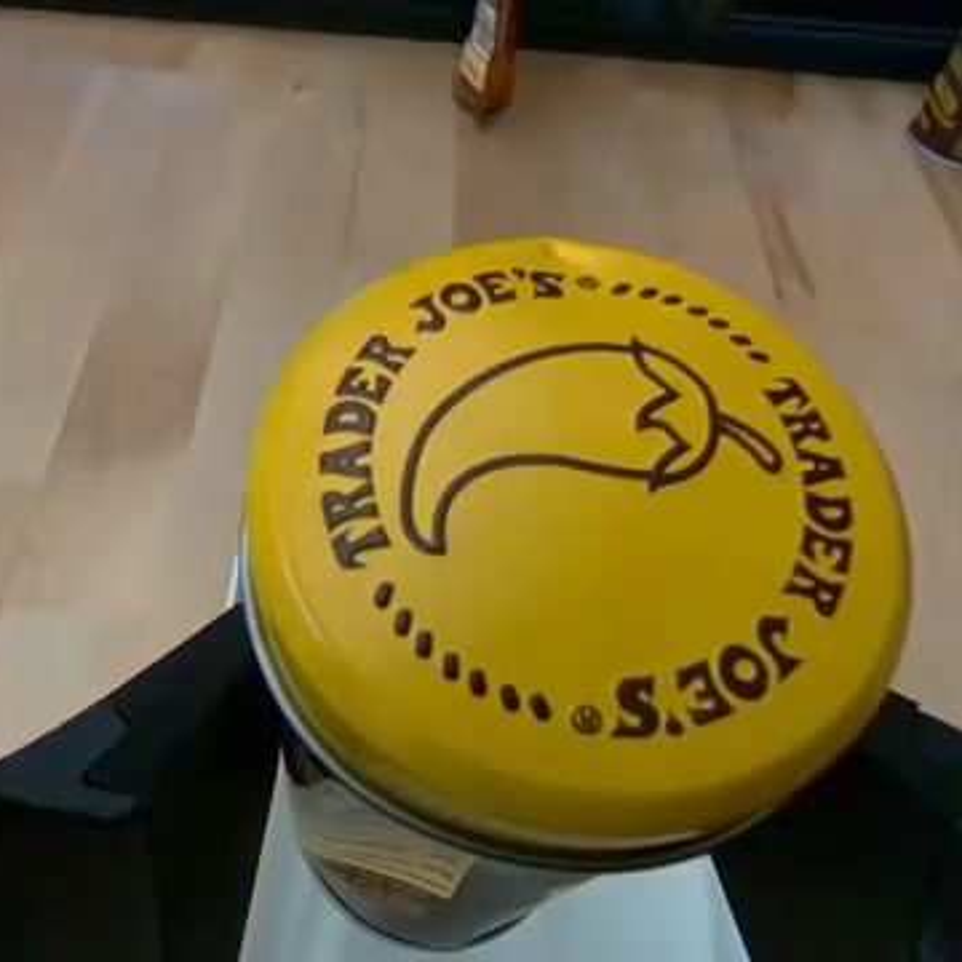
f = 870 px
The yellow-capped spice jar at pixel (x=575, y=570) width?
47 millimetres
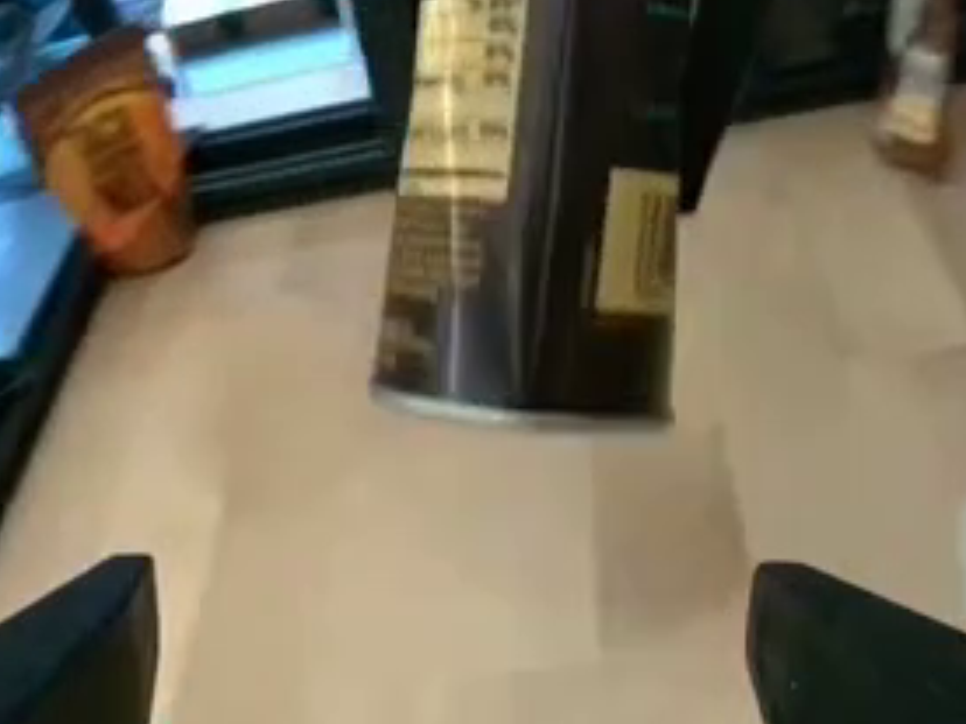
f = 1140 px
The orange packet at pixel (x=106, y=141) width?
71 millimetres
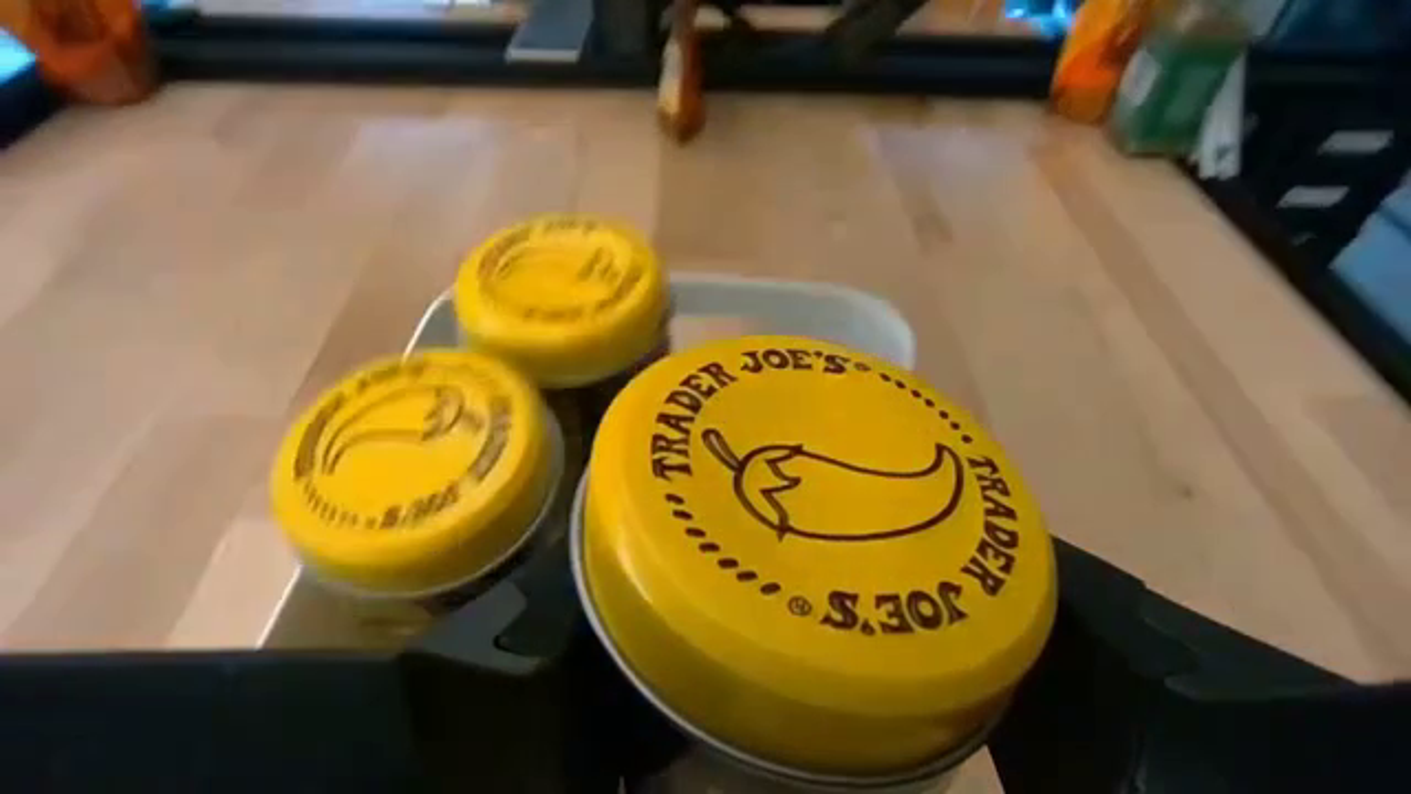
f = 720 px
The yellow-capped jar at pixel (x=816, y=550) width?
45 millimetres
